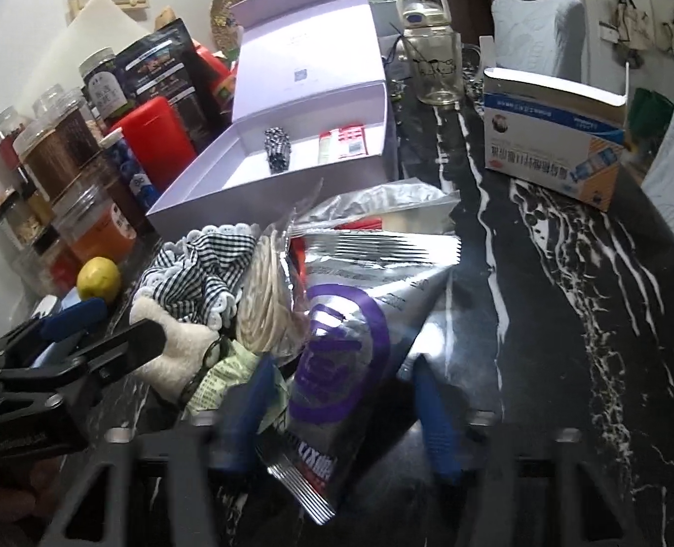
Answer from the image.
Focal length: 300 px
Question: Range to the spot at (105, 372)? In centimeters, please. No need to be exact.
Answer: 9

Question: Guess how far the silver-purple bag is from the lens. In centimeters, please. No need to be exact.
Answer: 9

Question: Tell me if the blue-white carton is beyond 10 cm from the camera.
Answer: Yes

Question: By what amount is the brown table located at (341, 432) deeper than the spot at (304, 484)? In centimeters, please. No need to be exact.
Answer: Not in the image

